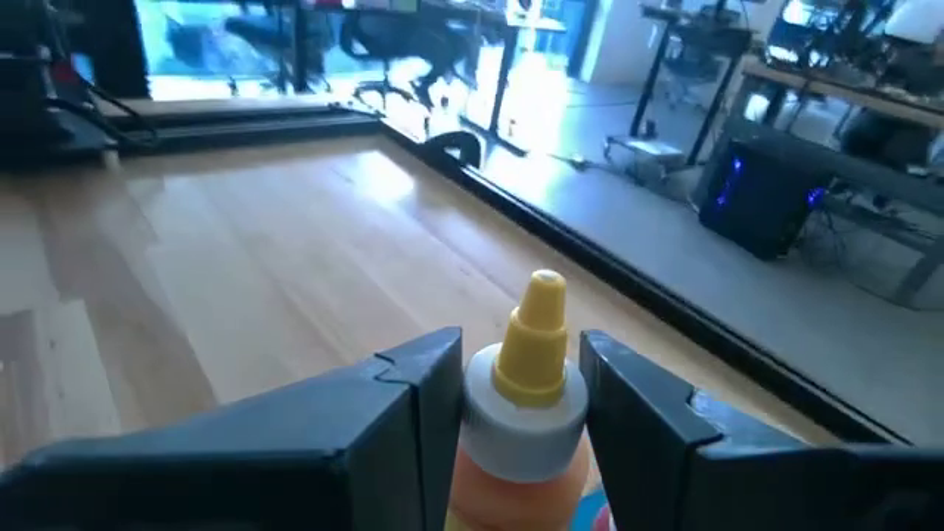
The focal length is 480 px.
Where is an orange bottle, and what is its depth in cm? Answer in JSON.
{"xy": [522, 456], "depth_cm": 9.1}
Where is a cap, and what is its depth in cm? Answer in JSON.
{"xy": [525, 388], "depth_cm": 9.3}
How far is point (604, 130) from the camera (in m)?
4.038
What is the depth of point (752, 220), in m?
2.700
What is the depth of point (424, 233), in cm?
46.9
